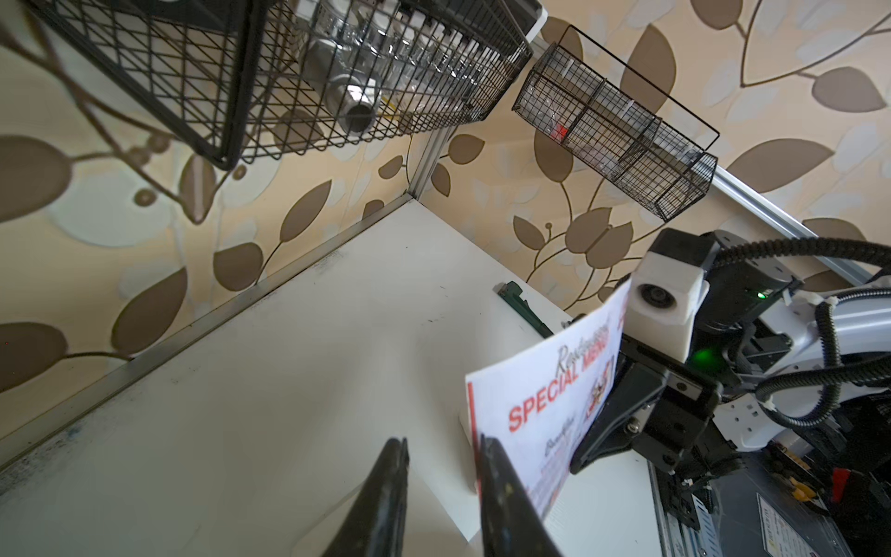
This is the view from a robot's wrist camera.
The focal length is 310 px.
Does the direction the gripper faces take it within 2 cm of the Dim Sum Inn menu? Answer: no
Moving forward 4.6 cm along where it's aimed, does the hand stay short of the Dim Sum Inn menu? Answer: no
